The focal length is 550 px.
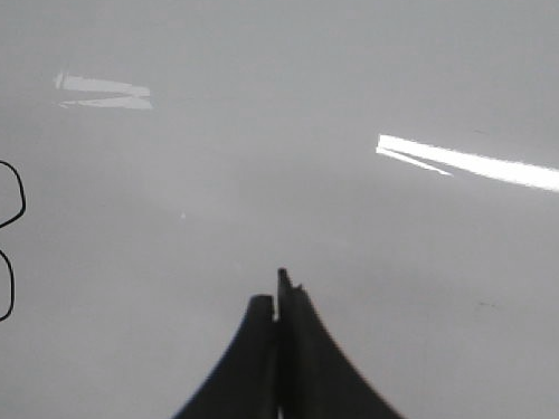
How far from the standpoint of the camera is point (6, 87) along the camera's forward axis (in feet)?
1.33

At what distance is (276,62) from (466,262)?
17.1 cm

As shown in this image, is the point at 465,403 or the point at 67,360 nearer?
the point at 465,403

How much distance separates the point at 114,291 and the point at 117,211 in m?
0.06

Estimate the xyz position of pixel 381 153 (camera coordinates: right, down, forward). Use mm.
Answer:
(63, -35, 339)

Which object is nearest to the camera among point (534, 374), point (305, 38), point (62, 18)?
point (534, 374)

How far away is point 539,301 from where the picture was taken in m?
0.32

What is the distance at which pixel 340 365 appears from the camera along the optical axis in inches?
3.36

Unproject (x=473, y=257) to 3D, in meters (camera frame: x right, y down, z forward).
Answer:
(0.113, 0.028, 0.326)

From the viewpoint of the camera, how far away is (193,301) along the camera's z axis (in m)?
0.37

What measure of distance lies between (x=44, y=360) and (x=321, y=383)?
0.38 m

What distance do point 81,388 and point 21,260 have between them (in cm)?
10.2

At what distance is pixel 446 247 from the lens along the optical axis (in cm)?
33.0

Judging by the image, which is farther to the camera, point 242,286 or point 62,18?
point 62,18

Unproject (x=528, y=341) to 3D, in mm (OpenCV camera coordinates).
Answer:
(140, 74, 319)

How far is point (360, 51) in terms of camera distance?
34.1 cm

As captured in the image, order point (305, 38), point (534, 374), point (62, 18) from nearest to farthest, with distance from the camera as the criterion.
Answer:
point (534, 374) < point (305, 38) < point (62, 18)

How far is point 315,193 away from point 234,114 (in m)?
0.08

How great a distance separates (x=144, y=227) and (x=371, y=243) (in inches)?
6.14

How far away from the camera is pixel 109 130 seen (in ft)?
1.27

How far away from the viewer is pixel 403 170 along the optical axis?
0.34 meters

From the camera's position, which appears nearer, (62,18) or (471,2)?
(471,2)

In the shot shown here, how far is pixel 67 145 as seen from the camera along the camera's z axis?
396mm
